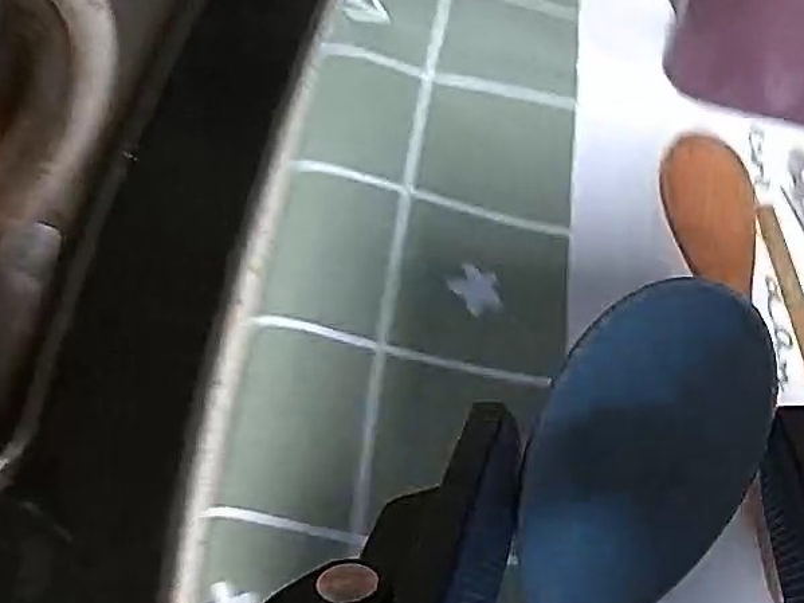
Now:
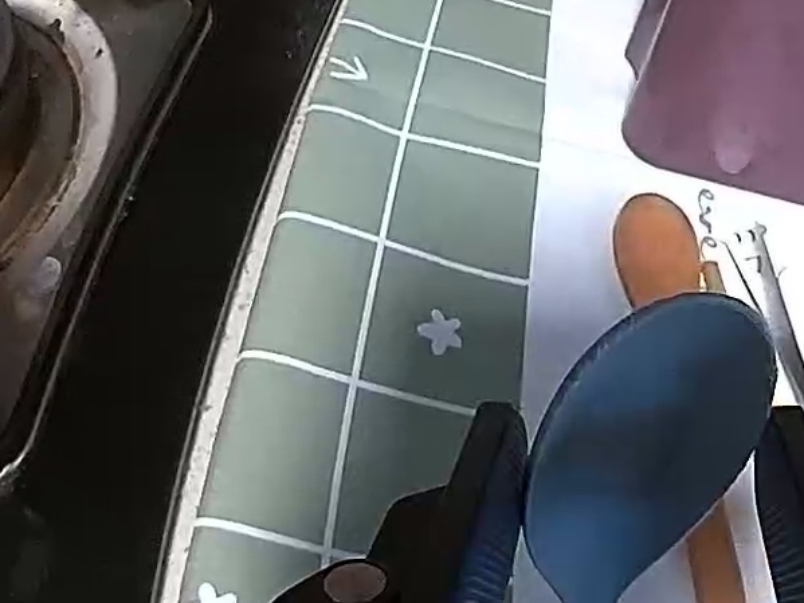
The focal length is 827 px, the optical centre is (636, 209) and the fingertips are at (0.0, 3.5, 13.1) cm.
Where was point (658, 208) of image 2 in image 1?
[707, 149]
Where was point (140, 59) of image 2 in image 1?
[140, 10]
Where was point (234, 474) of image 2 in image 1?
[249, 454]
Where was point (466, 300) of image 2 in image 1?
[501, 252]
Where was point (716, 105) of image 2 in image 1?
[763, 40]
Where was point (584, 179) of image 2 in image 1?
[626, 119]
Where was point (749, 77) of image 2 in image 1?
[797, 10]
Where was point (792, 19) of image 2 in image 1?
out of view
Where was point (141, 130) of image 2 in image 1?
[140, 84]
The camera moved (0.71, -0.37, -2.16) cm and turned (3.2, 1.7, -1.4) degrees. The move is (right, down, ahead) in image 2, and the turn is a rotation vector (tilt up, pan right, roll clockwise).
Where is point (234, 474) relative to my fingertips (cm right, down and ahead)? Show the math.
In image 1: (249, 454)
Lens distortion: too large to triangulate
Estimated depth ≈ 18.4 cm
Right of the camera ≈ -10.2 cm
Down from the camera ≈ 6.7 cm
From the fingertips = (right, down, depth) - fingertips = (-10.2, 6.7, 18.4) - (0.0, 3.5, 13.1) = (-10.2, 3.2, 5.3) cm
Between the fingers? no
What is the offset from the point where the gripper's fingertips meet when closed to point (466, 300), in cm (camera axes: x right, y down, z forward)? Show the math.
In image 1: (501, 252)
Lens distortion: small
Corrected for the turn = (501, 252) rotated by (-3.2, -1.7, 1.4) degrees = (473, 295)
Shift in x = 473 - 466 = 7 px, too small to triangulate
Estimated depth ≈ 24.6 cm
Right of the camera = (x - centre x) × depth / focal length = (466 - 636) × 24.6 / 827 = -5.1 cm
Down from the camera = (y - centre y) × depth / focal length = (300 - 209) × 24.6 / 827 = 2.7 cm
From the fingertips = (right, down, depth) - fingertips = (-5.1, 2.7, 24.6) - (0.0, 3.5, 13.1) = (-5.1, -0.8, 11.5) cm
Between the fingers? no
